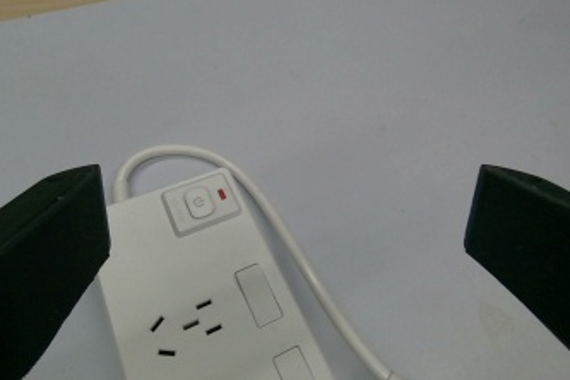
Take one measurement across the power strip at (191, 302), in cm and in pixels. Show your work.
Real size ≈ 8.5 cm
Edge pixels: (113, 329), (280, 272)
Size in pixels = √((280 - 113)² + (329 - 272)²) = 176 px
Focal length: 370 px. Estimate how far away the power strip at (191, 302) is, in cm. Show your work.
Distance = focal length · real size / size in pixels = 370 · 8.5 / 176 = 17.9 cm
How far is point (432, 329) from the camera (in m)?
0.211
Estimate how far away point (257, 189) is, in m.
0.236
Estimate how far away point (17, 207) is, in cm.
7.1
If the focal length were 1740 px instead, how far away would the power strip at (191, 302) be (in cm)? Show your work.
Distance = focal length · real size / size in pixels = 1740 · 8.5 / 176 = 84.0 cm
